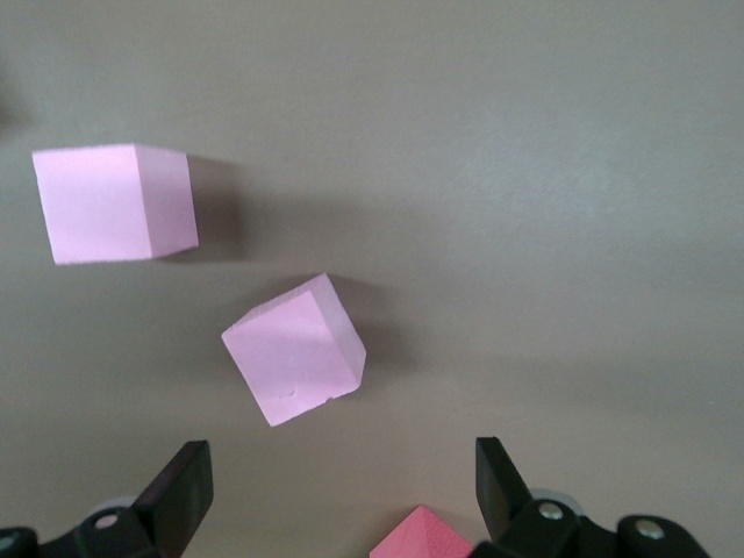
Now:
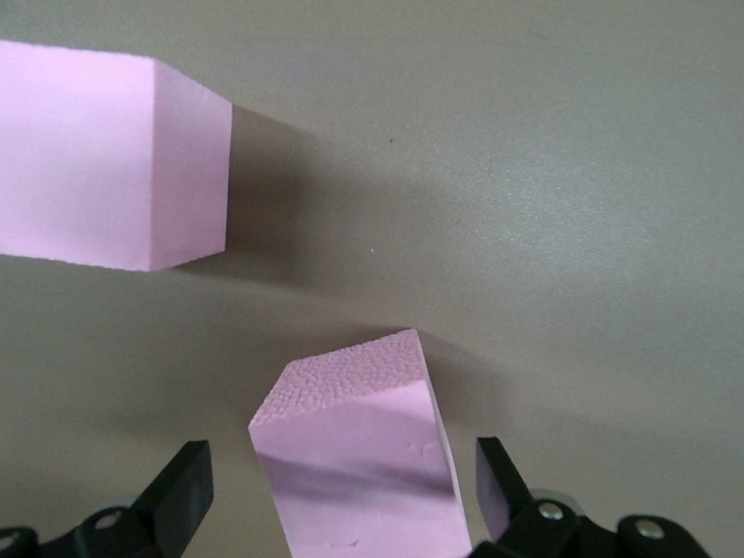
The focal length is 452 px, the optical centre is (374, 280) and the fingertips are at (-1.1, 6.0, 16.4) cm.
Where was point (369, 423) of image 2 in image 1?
[285, 320]
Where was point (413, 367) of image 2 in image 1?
[310, 286]
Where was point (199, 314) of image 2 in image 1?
[190, 287]
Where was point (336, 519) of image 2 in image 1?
[280, 380]
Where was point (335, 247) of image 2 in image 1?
[266, 230]
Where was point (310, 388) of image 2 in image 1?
[257, 313]
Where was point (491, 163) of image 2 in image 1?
[350, 162]
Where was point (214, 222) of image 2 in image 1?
[188, 227]
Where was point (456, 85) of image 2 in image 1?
[319, 118]
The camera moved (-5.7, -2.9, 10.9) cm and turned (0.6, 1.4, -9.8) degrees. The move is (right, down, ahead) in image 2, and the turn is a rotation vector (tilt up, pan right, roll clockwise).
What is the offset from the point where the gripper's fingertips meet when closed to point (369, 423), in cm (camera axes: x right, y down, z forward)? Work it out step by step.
Same point in image 1: (285, 320)
Lens distortion: small
Without the rotation = (285, 320) rotated by (-0.6, -1.4, 9.8) degrees = (267, 308)
Parallax in y = 308 - 423 = -115 px
Pixels from centre = 308 - 280 = 28 px
Depth = (focal length * move down - pixels from centre * move ahead) / parallax = (452 * (-2.9) - 28 * 10.9) / (-115) = (-1310.8 - 305.2) / (-115) = -1616 / (-115) = 14.1 cm
Right of the camera = (x - centre x) * depth / focal length = (369 - 374) * 14.1 / 452 = -0.2 cm
Down from the camera = (y - centre y) * depth / focal length = (423 - 280) * 14.1 / 452 = 4.5 cm
Offset = (right, down, depth) - fingertips = (-0.2, 4.5, 14.1) - (-1.1, 6.0, 16.4) = (0.9, -1.5, -2.3) cm
If I closed now, would that point be between the fingertips? maybe
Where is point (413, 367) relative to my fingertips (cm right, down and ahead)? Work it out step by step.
Same point in image 1: (310, 286)
Lens distortion: small
Without the rotation = (310, 286) rotated by (-0.6, -1.4, 9.8) degrees = (298, 279)
Parallax in x = 298 - 413 = -115 px
Pixels from centre = 298 - 374 = -76 px
Depth = (focal length * move right - pixels from centre * move ahead) / parallax = (452 * (-5.7) - (-76) * 10.9) / (-115) = (-2576.4 - (-828.4)) / (-115) = -1748 / (-115) = 15.2 cm
Right of the camera = (x - centre x) * depth / focal length = (413 - 374) * 15.2 / 452 = 1.3 cm
Down from the camera = (y - centre y) * depth / focal length = (367 - 280) * 15.2 / 452 = 2.9 cm
Offset = (right, down, depth) - fingertips = (1.3, 2.9, 15.2) - (-1.1, 6.0, 16.4) = (2.4, -3.1, -1.2) cm
If I closed now, would that point be between the fingertips? no
